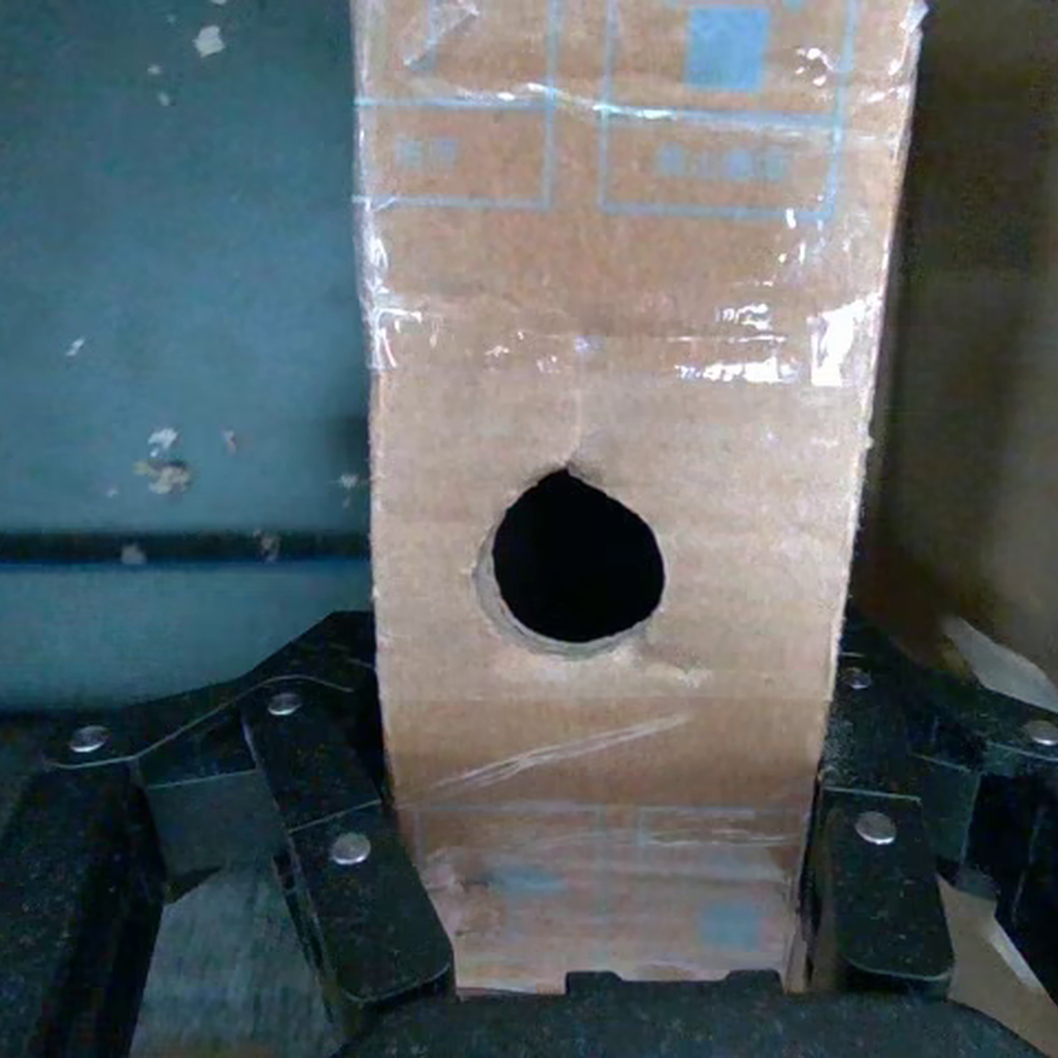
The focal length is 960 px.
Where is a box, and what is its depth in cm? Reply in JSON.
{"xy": [633, 153], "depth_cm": 8.9}
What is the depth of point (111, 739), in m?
0.108
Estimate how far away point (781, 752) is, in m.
0.109
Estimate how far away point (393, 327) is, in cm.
9.4
